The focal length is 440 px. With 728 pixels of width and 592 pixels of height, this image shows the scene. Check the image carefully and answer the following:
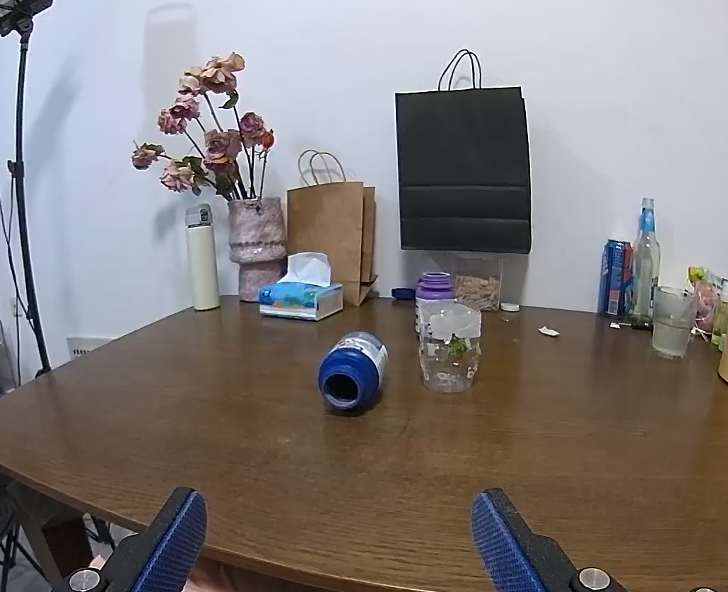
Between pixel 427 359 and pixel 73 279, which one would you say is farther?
pixel 73 279

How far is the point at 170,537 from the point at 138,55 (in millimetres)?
1407

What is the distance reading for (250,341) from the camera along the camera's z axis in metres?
0.686

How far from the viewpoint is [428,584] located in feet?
0.676

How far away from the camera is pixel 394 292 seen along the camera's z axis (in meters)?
0.972

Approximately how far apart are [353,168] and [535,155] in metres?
0.405

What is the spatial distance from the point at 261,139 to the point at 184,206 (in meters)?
0.407

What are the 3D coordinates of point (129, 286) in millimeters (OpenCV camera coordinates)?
(-723, -53, 1218)

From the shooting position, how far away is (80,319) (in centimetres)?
131.4

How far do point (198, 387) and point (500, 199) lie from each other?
60.3 cm

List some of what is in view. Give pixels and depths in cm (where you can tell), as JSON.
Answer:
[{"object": "upright clear flowered glass", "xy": [449, 349]}, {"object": "blue cup", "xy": [353, 372], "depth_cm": 41.0}]

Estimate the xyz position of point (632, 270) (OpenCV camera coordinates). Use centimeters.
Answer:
(57.1, -7.8, 80.5)

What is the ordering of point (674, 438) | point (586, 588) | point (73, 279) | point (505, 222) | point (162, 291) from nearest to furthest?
point (586, 588) → point (674, 438) → point (505, 222) → point (162, 291) → point (73, 279)

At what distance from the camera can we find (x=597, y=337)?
0.696 m

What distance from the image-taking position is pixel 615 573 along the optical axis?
19.5 centimetres

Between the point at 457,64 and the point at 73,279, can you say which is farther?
the point at 73,279

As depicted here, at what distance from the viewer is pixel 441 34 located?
848 mm

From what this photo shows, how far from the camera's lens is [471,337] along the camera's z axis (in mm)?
457
